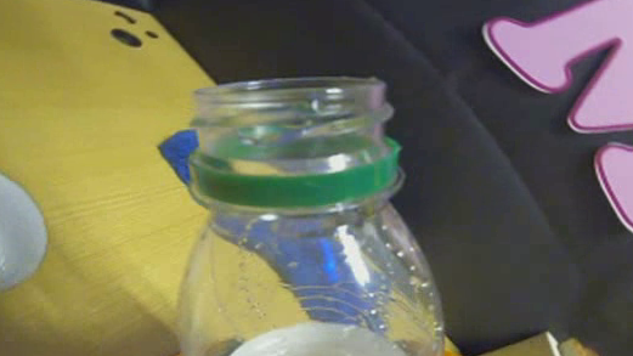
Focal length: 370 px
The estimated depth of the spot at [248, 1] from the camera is 17.8in.
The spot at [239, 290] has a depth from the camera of 2.9in.
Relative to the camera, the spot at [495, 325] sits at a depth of 17.2in.
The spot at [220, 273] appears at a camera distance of 3.0in.
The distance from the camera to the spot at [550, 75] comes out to 12.6in.
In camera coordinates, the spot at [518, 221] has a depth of 15.3in.
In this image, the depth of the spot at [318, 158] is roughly 2.7in.
